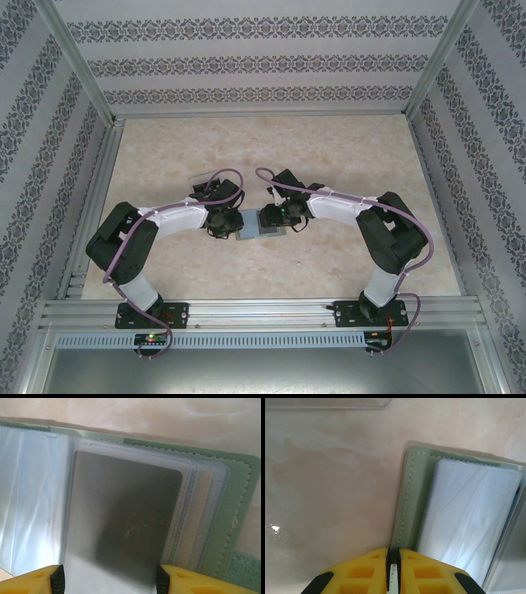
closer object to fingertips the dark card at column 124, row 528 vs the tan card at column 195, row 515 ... The dark card.
